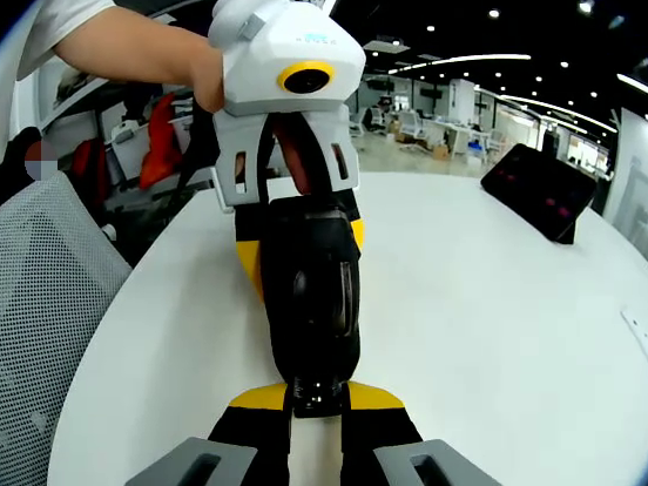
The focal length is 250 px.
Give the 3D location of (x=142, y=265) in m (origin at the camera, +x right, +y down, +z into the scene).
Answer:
(-0.205, 0.022, 0.226)

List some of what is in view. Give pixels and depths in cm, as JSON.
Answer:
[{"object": "little hook", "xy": [317, 407], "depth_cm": 10.1}]

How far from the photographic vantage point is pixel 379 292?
0.615 feet

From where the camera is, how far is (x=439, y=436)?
9.0cm

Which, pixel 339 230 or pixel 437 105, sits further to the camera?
pixel 437 105

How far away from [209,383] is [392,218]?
259 millimetres

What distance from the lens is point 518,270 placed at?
0.665 feet

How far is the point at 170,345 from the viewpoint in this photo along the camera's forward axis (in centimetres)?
14.1

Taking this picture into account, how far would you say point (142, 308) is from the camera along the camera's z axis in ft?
0.56

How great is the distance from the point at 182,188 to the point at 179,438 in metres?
1.03

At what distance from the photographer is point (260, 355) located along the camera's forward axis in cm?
14.1

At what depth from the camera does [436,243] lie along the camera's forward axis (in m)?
0.25

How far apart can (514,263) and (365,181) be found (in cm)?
28.0

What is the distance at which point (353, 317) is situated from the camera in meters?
0.11

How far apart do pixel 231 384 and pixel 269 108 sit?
0.543ft

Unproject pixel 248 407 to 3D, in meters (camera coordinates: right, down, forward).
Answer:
(-0.027, 0.060, 0.073)

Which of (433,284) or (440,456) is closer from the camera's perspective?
(440,456)

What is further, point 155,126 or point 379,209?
point 155,126
